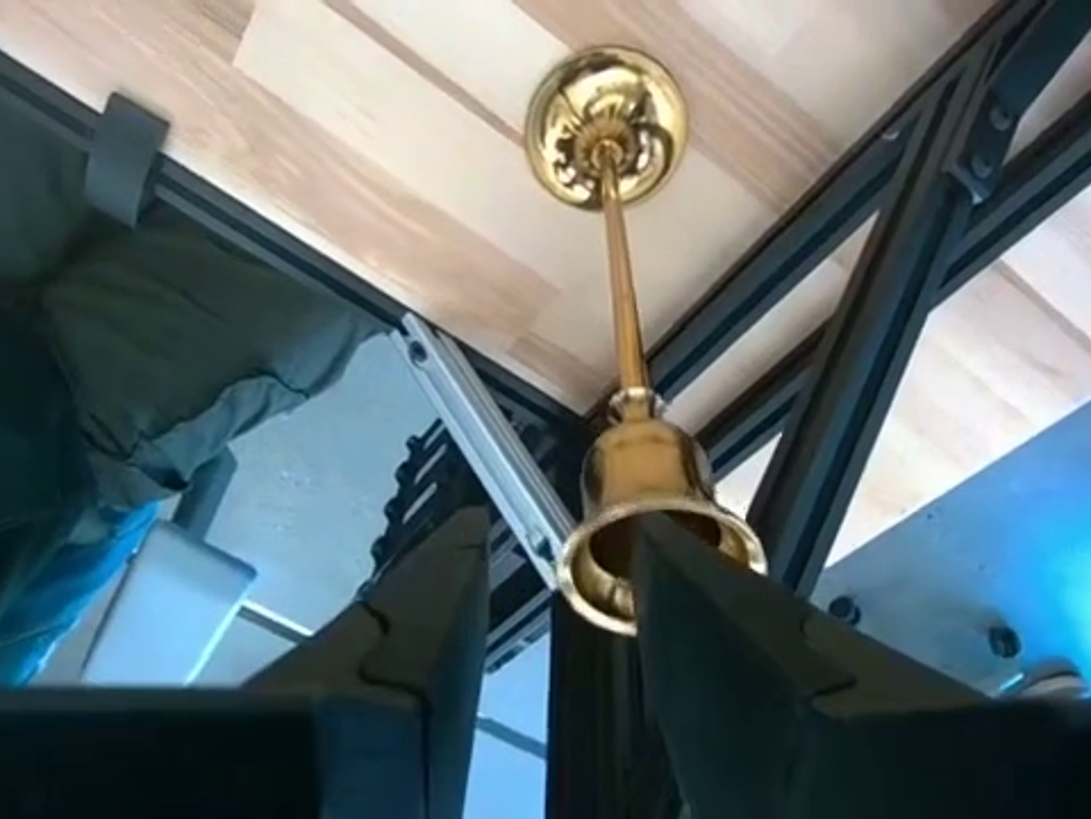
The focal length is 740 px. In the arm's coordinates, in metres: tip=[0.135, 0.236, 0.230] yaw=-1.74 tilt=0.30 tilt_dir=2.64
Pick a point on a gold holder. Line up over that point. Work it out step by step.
Gold holder: pixel (610, 110)
Going straight down, the gripper lands at: (579, 116)
Gap right in the image ~ 0.012 m
Gap up in the image ~ 0.003 m
Image right, in the arm's axes = (cos(yaw), sin(yaw)) = (cos(-1.74), sin(-1.74)) = (-0.168, -0.986)
Image up, in the arm's axes = (-sin(yaw), cos(yaw)) = (0.986, -0.168)
Move = gap right * image right + gap up * image up = 0.012 * (-0.168, -0.986) + 0.003 * (0.986, -0.168) = (0.001, -0.012) m
New position = tip + move = (0.135, 0.236) + (0.001, -0.012) = (0.136, 0.224) m
Length of the move = sqrt(0.001**2 + (-0.012)**2) = 0.012 m
Lined up before the move (within 0.02 m)? 0.012 < 0.02, so yes
